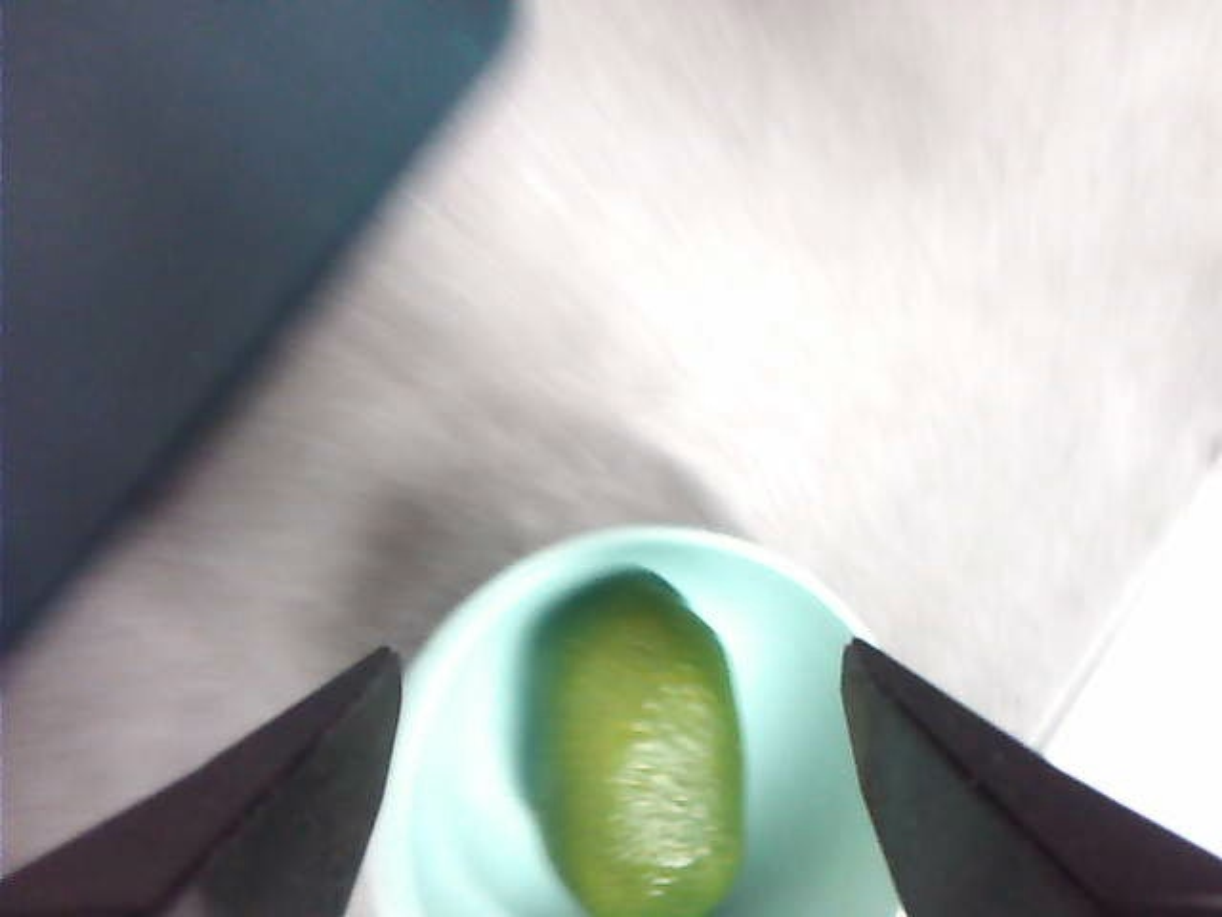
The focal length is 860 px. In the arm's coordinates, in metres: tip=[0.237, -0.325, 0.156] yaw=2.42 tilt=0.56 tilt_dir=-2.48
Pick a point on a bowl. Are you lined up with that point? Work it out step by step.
Bowl: at (482, 858)
Spot straight below the gripper: (589, 651)
Gap right in the picture ~ -0.026 m
Gap up in the picture ~ -0.054 m
Picture right, in the arm's axes = (cos(yaw), sin(yaw)) = (cos(2.42), sin(2.42)) = (-0.751, 0.661)
Picture up, in the arm's axes = (-sin(yaw), cos(yaw)) = (-0.661, -0.751)
Move = gap right * picture right + gap up * picture up = -0.026 * (-0.751, 0.661) + (-0.054) * (-0.661, -0.751) = (0.055, 0.023) m
Target = tip + move = (0.237, -0.325) + (0.055, 0.023) = (0.292, -0.302) m
Distance to move = sqrt(0.055**2 + 0.023**2) = 0.060 m
Lined up (within 0.02 m)? 0.060 >= 0.02, so no
